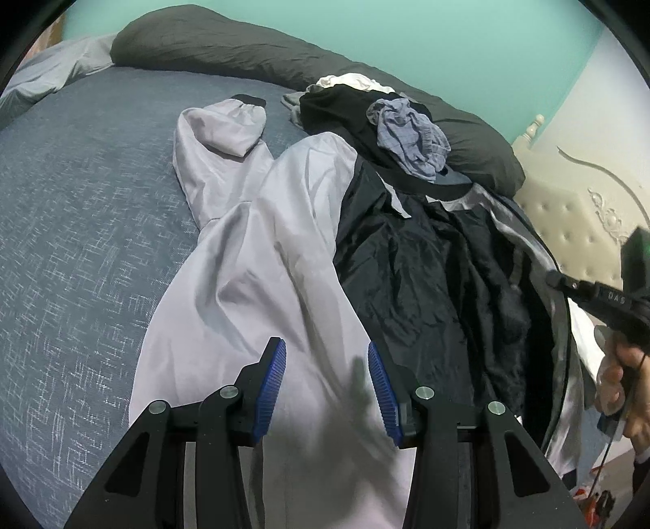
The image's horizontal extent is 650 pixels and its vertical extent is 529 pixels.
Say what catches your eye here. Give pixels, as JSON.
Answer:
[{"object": "blue bed", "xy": [81, 227]}, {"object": "teal wall", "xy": [365, 29]}]

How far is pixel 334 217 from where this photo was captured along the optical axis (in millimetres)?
220

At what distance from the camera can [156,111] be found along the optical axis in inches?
12.89

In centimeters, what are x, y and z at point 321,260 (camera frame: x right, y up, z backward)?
(-0.2, 1.0, -16.6)

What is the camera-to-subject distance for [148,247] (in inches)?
7.40

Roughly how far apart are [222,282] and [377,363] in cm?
11.6

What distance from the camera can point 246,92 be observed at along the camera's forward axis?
52.6 cm

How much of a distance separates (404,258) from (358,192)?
105 mm

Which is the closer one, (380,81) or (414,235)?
(414,235)

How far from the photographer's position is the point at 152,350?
11.6 cm

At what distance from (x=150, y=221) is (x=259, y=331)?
0.167 meters

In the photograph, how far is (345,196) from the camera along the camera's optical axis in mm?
278

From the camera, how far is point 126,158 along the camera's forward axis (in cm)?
23.2

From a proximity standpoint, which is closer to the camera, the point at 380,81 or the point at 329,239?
the point at 329,239

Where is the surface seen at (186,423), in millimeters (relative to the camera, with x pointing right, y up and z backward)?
(-47, -50, -64)

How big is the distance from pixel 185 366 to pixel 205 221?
14.1 cm

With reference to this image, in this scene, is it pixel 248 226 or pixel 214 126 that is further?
pixel 214 126

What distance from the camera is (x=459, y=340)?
26.9 centimetres
